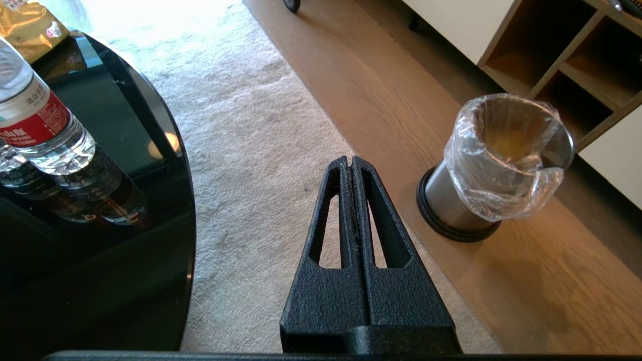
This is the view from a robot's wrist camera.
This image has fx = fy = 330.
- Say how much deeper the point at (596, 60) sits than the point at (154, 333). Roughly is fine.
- approximately 19 inches
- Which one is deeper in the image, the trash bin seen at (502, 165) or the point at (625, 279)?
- the point at (625, 279)
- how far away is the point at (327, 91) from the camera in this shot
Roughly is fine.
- approximately 43 inches
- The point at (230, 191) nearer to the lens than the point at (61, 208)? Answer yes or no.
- no
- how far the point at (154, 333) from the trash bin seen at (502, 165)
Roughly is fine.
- approximately 23 inches
